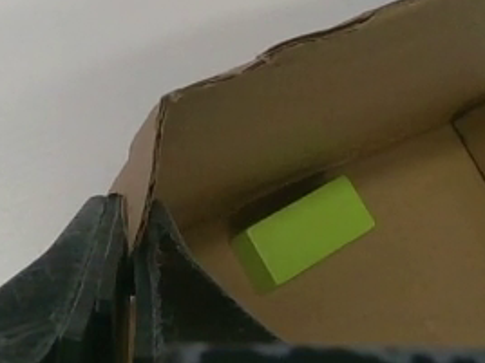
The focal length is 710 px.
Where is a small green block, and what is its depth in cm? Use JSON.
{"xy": [290, 241], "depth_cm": 27.1}
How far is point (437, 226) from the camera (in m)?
0.31
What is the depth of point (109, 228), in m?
0.12
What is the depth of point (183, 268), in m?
0.10
